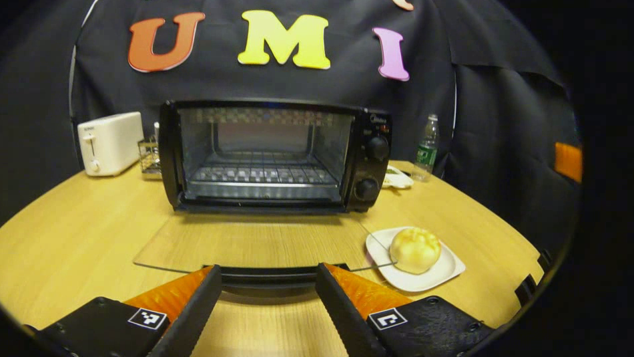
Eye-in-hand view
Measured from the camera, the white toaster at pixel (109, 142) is 297mm away.
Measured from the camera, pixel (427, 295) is 192mm away.
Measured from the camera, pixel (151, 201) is 289mm away.
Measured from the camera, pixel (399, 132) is 840mm away.
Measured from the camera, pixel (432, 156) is 530mm away.
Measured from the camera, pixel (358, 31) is 647mm away.
